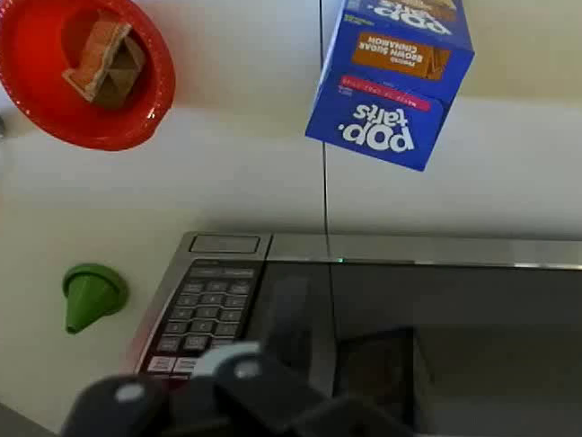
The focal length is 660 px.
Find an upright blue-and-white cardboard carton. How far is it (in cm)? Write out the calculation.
Position in the image: (390, 66)
Edges: (332, 45), (459, 85)
Apparent size = √((459 - 332)² + (85 - 45)²) = 133 px
Physical size ≈ 8.8 cm
Distance = focal length × physical size / apparent size = 660 × 8.8 / 133 = 43.7 cm
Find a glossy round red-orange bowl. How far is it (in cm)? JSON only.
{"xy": [35, 63], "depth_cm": 56.3}
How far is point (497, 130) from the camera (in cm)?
60.0
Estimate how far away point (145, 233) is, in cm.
68.8
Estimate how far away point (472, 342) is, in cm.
54.0
